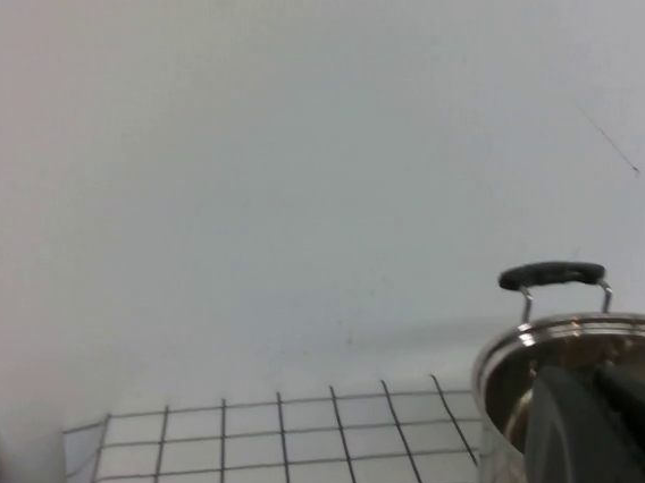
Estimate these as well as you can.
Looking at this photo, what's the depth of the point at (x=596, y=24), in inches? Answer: Roughly 21.9 inches
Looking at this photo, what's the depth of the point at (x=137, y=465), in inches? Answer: Roughly 20.8 inches
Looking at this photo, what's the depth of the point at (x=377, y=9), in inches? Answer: Roughly 20.3 inches
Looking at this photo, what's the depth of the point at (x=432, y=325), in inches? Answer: Roughly 25.0 inches
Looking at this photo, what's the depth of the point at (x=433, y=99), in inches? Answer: Roughly 21.7 inches
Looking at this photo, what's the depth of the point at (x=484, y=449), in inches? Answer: Roughly 15.6 inches
